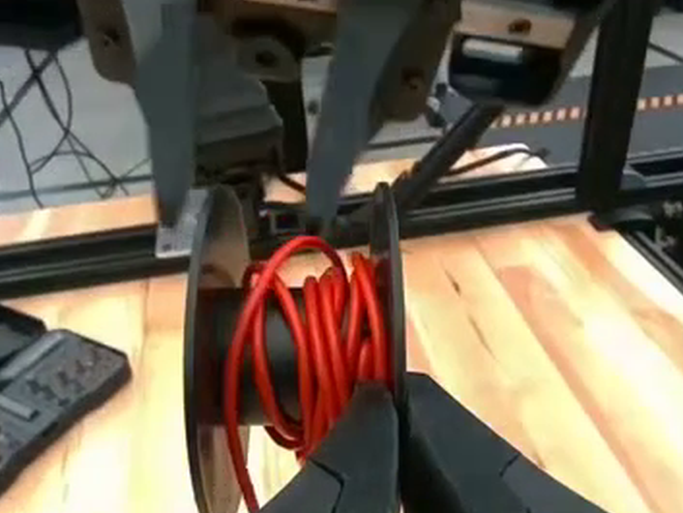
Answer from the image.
What is the depth value of the spot at <622, 302>?
Answer: 52.0 cm
What is the depth value of the spot at <55, 314>?
Answer: 55.7 cm
What is the depth value of the spot at <467, 302>?
Answer: 53.6 cm
What is the depth value of the spot at <594, 459>?
Answer: 39.0 cm
